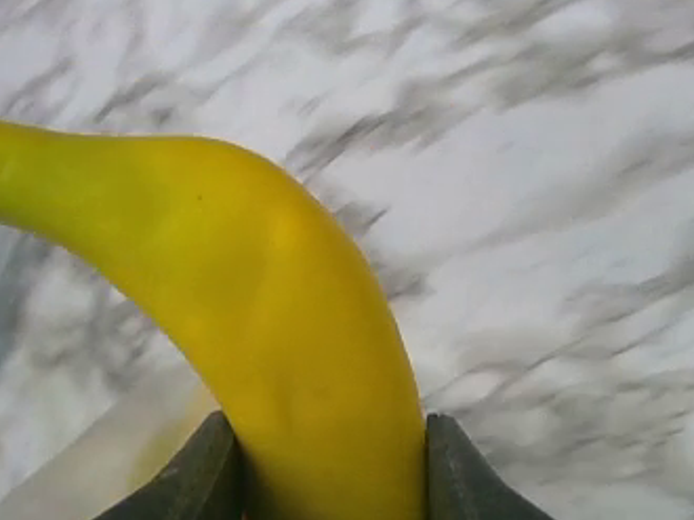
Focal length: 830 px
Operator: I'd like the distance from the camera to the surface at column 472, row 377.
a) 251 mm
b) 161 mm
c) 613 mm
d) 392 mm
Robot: d) 392 mm
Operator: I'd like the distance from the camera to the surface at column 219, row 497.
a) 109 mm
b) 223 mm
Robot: a) 109 mm
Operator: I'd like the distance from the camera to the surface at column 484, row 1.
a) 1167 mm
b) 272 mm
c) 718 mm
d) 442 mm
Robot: d) 442 mm
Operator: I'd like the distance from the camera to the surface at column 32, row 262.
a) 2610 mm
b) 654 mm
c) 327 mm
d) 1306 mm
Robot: b) 654 mm
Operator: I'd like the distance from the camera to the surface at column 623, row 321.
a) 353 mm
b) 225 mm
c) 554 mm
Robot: a) 353 mm
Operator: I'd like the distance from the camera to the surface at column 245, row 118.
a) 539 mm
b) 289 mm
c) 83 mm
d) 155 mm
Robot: a) 539 mm
